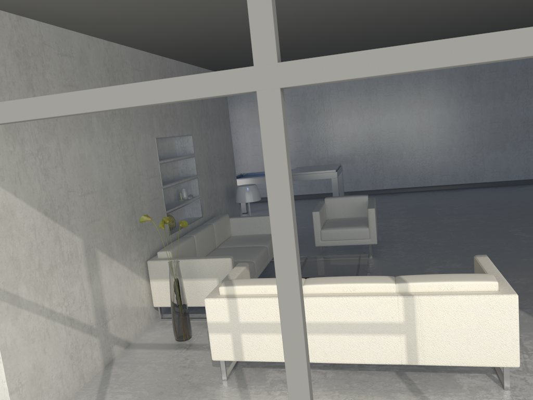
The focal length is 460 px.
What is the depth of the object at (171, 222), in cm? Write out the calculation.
Endpoints: (169, 213), (172, 230)
Actual span ≈ 17.8 cm
Apparent span = √((172 − 169)² + (230 − 213)²) = 17 px
Depth = focal length × actual span / apparent span = 460 × 17.8 / 17 = 481.6 cm
